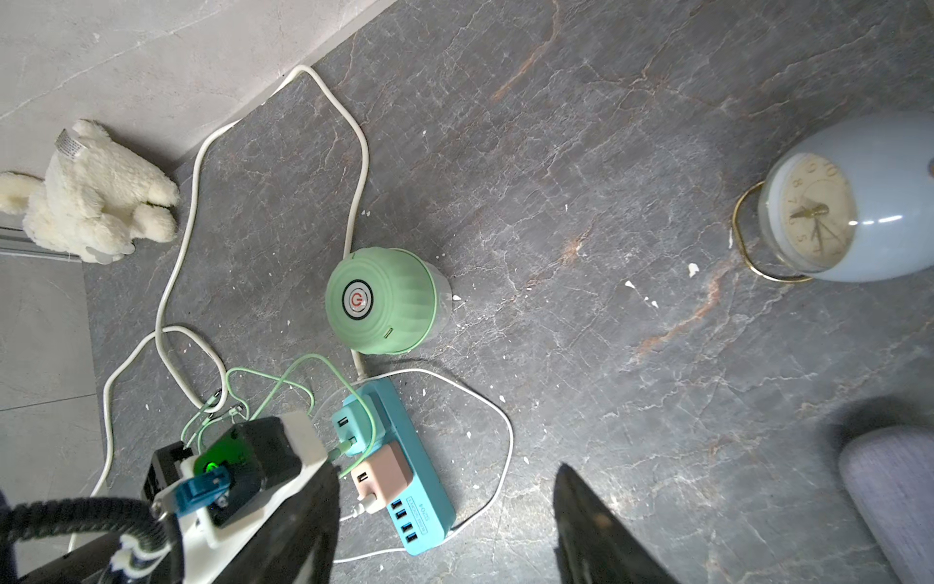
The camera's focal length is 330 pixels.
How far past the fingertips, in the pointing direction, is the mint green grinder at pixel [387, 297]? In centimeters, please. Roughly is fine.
15
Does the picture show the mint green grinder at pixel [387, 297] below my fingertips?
no
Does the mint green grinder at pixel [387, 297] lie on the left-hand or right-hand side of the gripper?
left
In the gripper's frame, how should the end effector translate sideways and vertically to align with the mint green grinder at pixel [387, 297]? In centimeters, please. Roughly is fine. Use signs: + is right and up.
-5, -2
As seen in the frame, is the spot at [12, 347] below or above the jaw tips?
above
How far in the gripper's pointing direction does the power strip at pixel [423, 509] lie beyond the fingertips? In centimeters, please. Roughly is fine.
13
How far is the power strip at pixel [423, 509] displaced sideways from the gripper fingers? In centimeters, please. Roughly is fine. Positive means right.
-3
